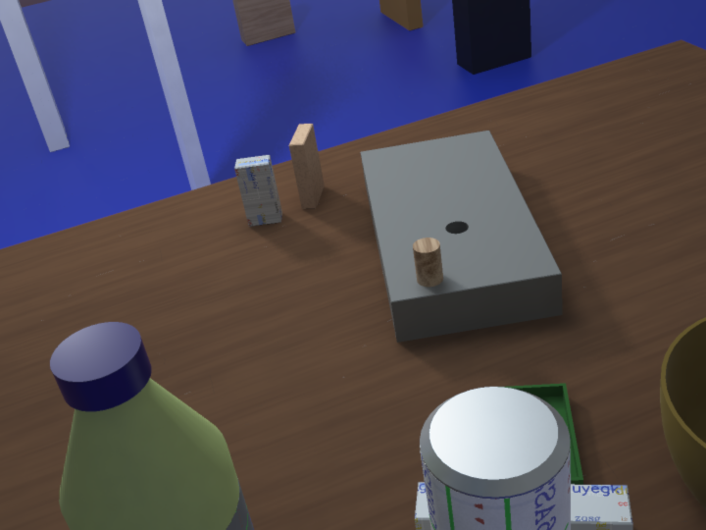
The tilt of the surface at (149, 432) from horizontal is 64°.
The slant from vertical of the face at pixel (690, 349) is 4°.
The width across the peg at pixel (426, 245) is 1.7cm.
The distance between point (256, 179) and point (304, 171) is 4.0cm.
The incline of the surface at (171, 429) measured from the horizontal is 65°.
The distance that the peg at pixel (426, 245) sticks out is 2.6cm.
